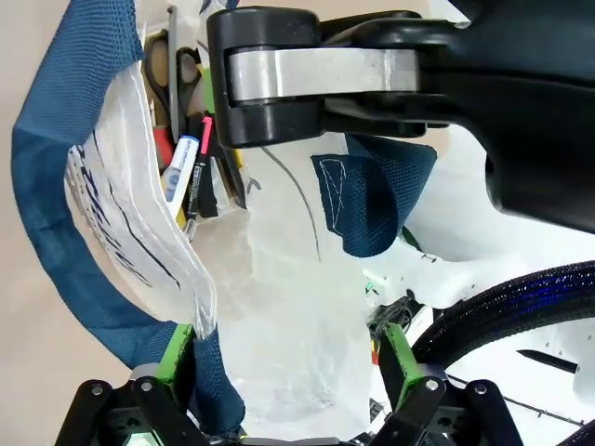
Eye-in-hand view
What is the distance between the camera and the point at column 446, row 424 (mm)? 92 millimeters
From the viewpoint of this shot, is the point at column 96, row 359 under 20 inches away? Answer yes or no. Yes
